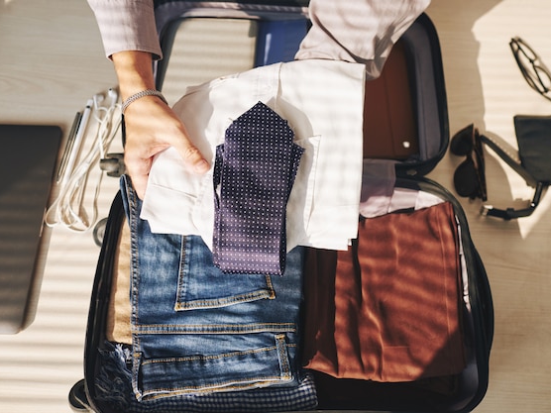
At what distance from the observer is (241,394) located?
0.62 meters

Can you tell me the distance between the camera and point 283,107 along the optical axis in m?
0.62

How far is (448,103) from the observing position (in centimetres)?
85

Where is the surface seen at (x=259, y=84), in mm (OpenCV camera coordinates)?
(-25, -190, 619)

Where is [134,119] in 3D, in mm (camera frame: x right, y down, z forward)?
(-208, -129, 594)

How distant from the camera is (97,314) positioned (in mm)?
625

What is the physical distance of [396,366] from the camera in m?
0.61

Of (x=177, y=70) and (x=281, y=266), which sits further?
(x=177, y=70)

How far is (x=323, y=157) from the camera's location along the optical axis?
603 millimetres

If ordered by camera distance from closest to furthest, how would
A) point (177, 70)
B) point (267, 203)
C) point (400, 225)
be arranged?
1. point (267, 203)
2. point (400, 225)
3. point (177, 70)

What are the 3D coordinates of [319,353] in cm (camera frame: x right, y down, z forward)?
(7, 23, 62)

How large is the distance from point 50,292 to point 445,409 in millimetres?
709

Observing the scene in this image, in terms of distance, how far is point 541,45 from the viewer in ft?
2.91

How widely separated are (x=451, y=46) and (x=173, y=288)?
787 mm

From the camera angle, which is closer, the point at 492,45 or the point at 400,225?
the point at 400,225

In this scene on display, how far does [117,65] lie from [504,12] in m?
0.86

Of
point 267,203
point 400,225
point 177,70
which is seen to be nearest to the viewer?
point 267,203

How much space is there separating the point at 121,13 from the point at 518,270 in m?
0.82

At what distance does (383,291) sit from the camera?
0.65m

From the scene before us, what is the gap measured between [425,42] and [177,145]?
0.58 m

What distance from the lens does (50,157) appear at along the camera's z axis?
0.80 m

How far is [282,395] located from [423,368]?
0.22m

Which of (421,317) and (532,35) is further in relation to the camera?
(532,35)
